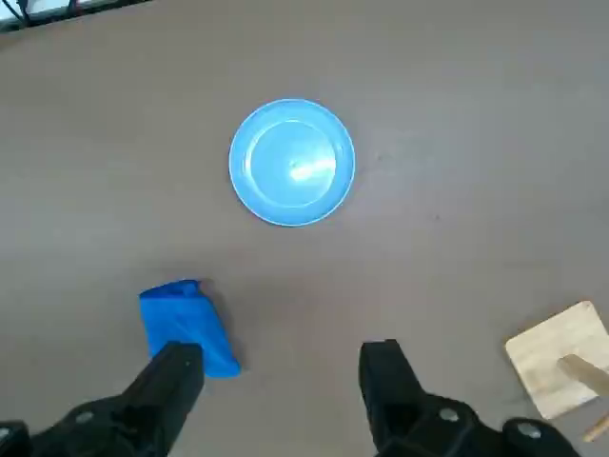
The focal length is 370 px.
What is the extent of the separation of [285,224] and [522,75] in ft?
1.46

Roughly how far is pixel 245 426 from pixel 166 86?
0.59 meters

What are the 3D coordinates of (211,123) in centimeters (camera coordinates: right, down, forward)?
(-15.5, -17.7, 59.5)

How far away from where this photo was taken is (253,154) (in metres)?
0.59

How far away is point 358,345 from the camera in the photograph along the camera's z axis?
2.044 feet

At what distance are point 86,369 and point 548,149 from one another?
863 millimetres

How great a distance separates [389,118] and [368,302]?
0.30m

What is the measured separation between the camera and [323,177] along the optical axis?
0.59 metres

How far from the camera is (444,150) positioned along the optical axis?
0.59m

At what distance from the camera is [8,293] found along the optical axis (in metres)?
0.62

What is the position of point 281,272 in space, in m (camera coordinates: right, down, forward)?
(-0.044, 0.067, 0.615)

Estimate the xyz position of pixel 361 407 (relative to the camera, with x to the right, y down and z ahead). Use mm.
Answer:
(93, 302, 633)

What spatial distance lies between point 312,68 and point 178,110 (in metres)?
0.23

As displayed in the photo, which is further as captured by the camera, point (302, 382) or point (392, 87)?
point (302, 382)

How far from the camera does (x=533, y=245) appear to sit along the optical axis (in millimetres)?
606

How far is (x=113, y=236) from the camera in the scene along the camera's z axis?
613mm

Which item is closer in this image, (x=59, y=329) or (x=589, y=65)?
(x=589, y=65)

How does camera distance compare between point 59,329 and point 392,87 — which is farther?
point 59,329

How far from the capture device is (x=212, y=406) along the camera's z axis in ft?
2.09

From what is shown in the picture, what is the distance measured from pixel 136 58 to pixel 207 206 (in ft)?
0.86

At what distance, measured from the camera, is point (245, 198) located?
0.59 m
